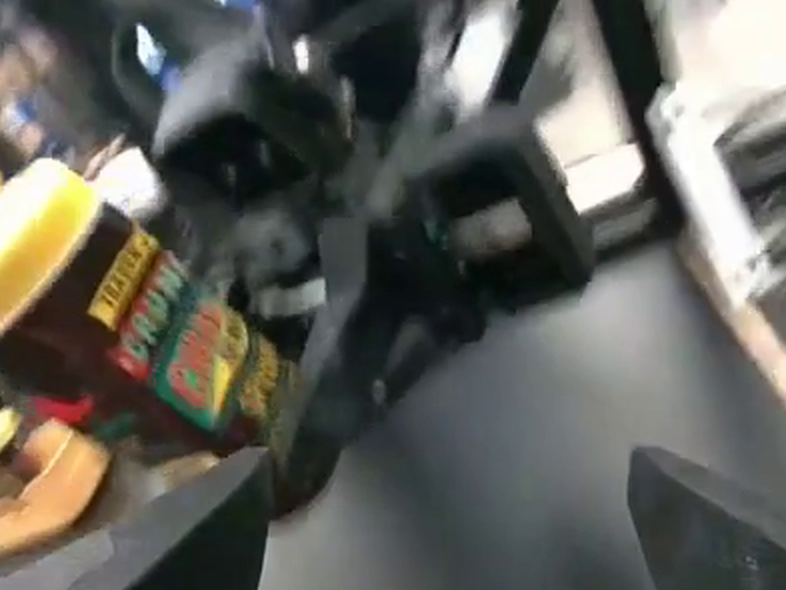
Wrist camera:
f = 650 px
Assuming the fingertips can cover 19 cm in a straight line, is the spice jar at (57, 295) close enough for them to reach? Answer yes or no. Yes.
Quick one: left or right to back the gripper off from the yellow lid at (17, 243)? Right.
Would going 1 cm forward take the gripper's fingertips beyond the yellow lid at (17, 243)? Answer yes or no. No.
